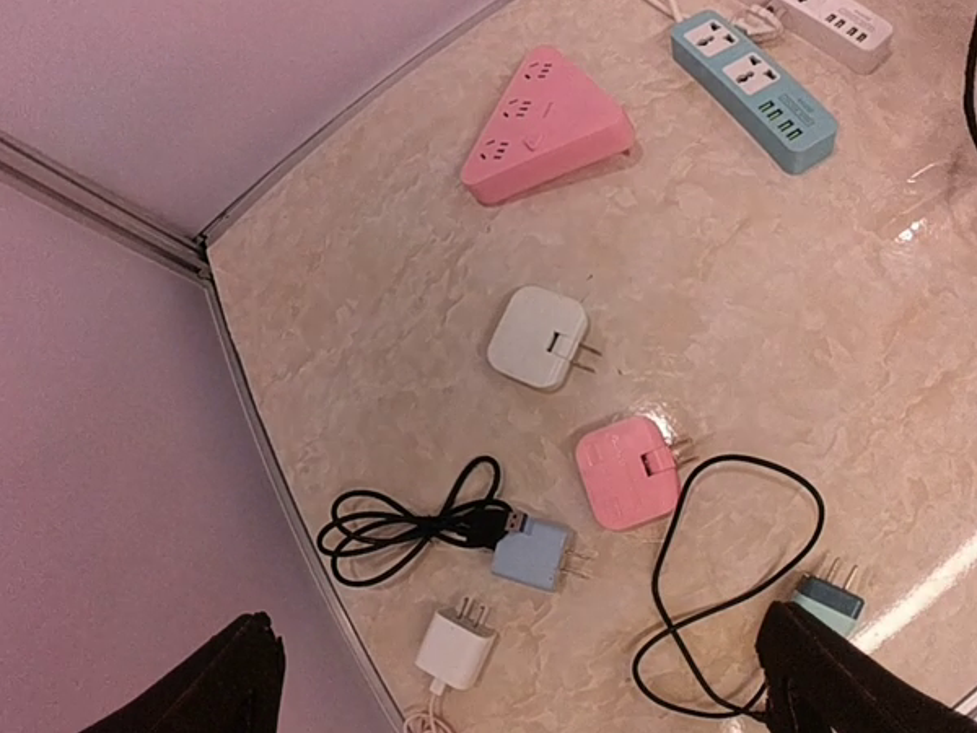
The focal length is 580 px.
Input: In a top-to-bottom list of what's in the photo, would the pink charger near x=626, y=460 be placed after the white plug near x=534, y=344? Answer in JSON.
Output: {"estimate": "yes"}
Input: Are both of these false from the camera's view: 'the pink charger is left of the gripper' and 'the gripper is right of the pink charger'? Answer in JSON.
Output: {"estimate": "yes"}
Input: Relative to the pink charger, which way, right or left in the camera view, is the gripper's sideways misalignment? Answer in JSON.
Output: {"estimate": "left"}
